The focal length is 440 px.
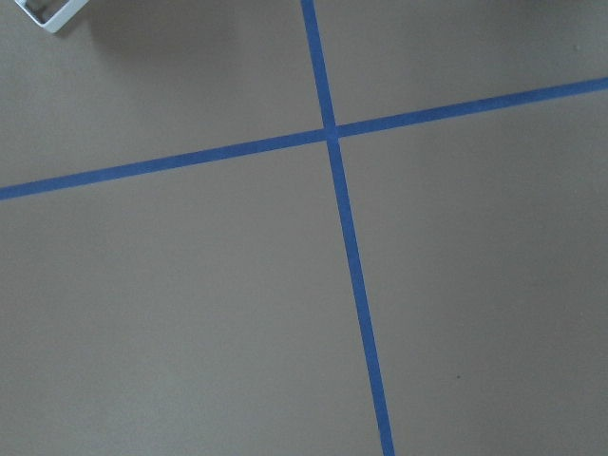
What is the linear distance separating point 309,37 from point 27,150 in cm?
24.0

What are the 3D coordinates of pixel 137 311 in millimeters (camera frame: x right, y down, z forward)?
(-135, 65, 357)

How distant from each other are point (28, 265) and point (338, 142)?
10.53 inches

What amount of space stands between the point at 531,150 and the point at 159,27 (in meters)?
0.309

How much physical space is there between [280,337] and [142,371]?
0.117 m

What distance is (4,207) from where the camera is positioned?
0.351 metres

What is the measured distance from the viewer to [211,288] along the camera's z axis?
0.356 m

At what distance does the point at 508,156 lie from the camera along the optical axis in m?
0.352

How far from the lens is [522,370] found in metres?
0.362

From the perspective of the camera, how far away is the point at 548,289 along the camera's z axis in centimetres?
35.8

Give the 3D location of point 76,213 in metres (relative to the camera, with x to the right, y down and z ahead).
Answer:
(-0.182, -0.014, 0.352)

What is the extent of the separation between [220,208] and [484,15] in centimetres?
25.7

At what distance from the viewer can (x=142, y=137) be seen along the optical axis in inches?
13.74

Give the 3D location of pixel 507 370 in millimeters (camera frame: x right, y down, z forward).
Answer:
(167, 114, 362)

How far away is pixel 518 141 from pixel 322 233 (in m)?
0.172

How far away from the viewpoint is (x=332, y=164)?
0.351 m

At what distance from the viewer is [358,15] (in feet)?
1.131

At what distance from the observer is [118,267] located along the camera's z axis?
355 millimetres
